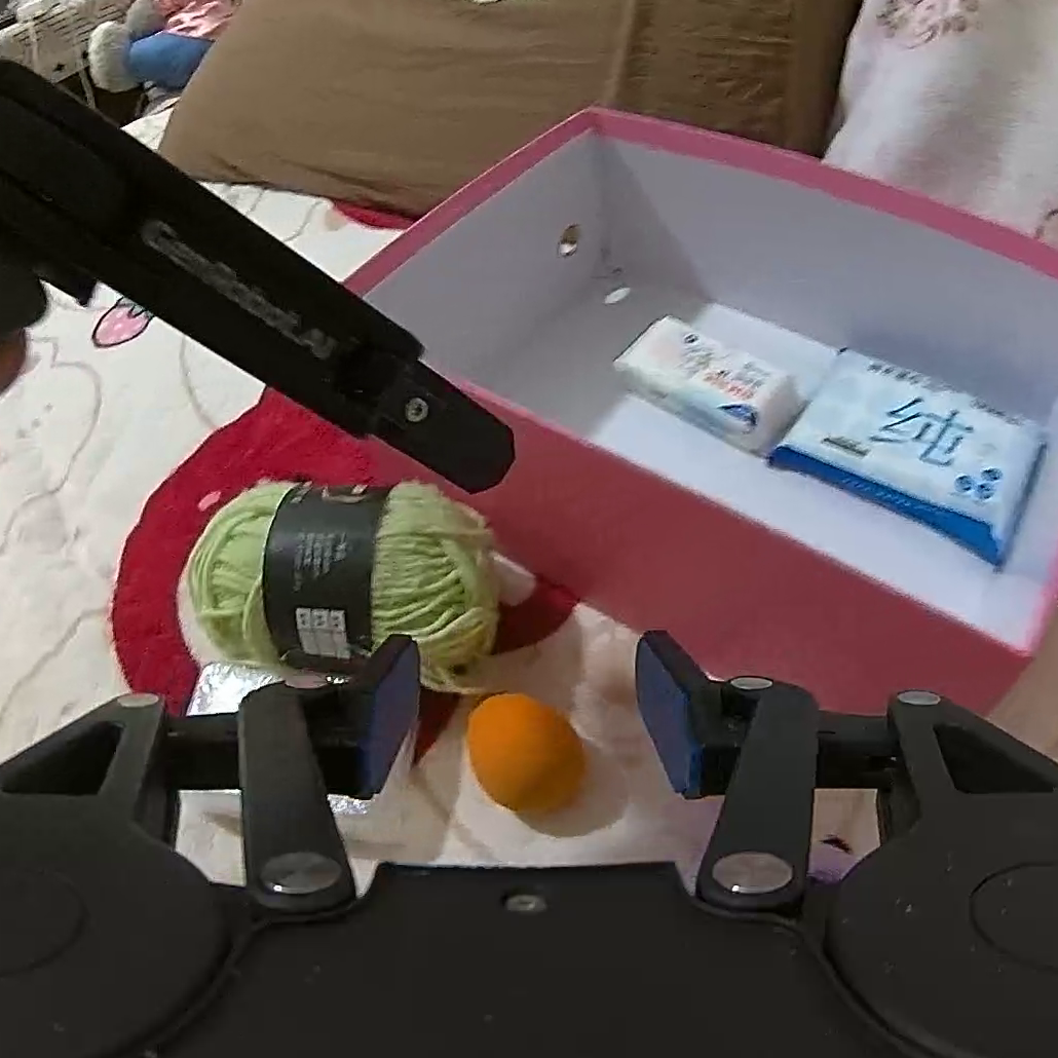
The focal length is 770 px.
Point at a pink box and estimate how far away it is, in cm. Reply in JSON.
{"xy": [733, 580], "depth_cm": 23.0}
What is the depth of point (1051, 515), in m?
0.22
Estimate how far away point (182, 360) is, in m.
0.48
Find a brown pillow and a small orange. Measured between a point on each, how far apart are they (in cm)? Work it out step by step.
Brown pillow: pixel (487, 5), depth ≈ 44.2 cm
Small orange: pixel (528, 752), depth ≈ 25.1 cm
Offset across the image ≈ 41.3 cm
Depth offset = 44.2 − 25.1 = 19.1 cm
Total distance = √(offset across the image² + depth offset²) = √(41.3² + 19.1²) = 45.5 cm
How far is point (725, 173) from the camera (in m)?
0.36
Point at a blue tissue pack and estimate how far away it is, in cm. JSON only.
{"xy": [913, 452], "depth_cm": 31.2}
